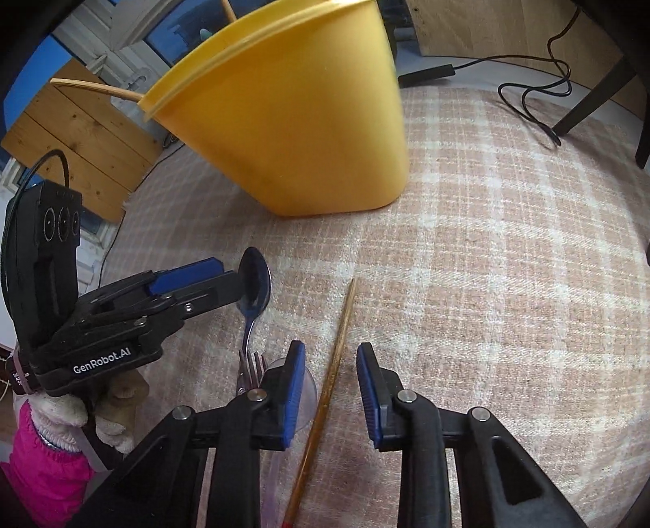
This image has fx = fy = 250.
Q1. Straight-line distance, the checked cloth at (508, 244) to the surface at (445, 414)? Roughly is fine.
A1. 0.11 m

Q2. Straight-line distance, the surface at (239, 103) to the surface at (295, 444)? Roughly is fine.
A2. 0.19 m

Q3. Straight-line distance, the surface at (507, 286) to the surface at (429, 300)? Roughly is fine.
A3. 0.05 m

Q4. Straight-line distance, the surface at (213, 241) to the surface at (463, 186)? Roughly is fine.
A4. 0.22 m

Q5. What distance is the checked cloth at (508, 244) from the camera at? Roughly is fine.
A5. 0.12 m

